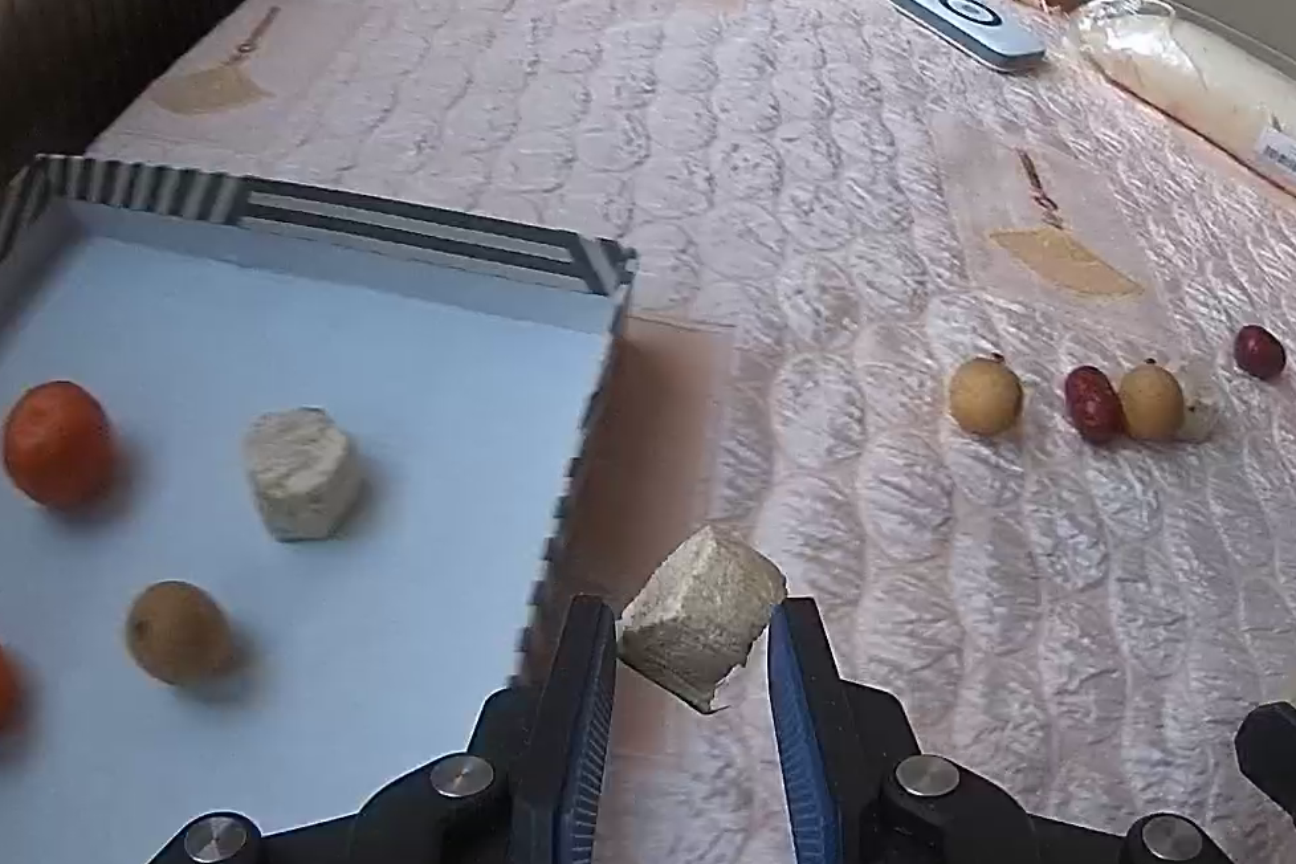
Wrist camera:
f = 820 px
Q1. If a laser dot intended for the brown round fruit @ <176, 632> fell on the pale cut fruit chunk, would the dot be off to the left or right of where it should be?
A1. Right.

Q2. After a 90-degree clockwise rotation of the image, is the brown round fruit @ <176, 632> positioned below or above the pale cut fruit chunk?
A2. Above.

